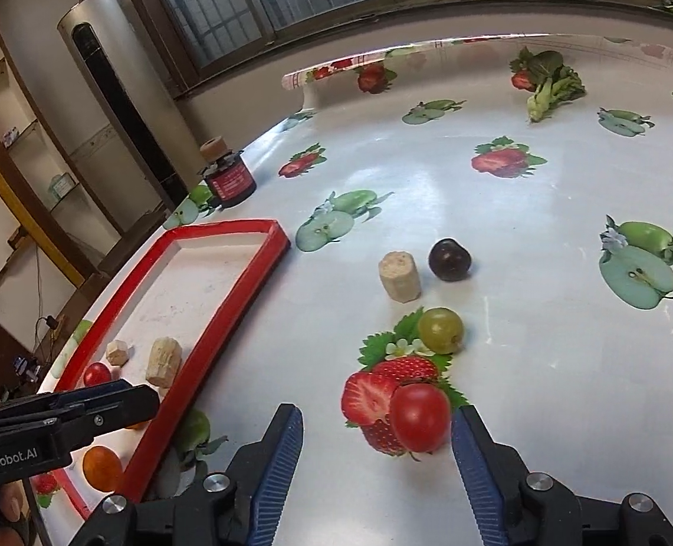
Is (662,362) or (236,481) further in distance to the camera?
(662,362)

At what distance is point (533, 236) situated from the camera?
239mm

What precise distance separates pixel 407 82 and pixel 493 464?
2.021 feet

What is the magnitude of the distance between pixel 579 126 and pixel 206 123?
2.098m

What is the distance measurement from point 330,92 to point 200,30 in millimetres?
1795

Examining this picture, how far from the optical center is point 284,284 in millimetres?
306

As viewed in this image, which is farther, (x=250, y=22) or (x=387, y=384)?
(x=250, y=22)

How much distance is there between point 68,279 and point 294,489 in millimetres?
2253

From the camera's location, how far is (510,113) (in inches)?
15.60

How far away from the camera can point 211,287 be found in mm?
344

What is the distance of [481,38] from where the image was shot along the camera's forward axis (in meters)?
0.419

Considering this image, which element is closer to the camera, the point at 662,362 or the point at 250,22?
the point at 662,362

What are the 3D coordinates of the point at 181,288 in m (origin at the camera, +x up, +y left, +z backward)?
(-0.013, 0.169, -0.370)

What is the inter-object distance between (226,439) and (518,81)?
1.919ft

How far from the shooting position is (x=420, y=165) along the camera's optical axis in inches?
14.45

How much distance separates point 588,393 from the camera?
148 mm

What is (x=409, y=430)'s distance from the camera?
0.156 m

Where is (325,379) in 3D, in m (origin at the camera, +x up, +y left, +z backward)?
(-0.067, 0.007, -0.221)

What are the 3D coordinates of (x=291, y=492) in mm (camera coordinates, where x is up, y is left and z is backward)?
(-120, 28, -174)

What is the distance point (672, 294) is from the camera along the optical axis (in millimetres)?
159

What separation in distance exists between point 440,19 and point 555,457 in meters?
1.371

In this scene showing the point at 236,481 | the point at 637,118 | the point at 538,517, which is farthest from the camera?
the point at 637,118

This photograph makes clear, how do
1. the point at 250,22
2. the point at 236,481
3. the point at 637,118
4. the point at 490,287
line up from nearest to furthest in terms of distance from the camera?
the point at 236,481, the point at 490,287, the point at 637,118, the point at 250,22
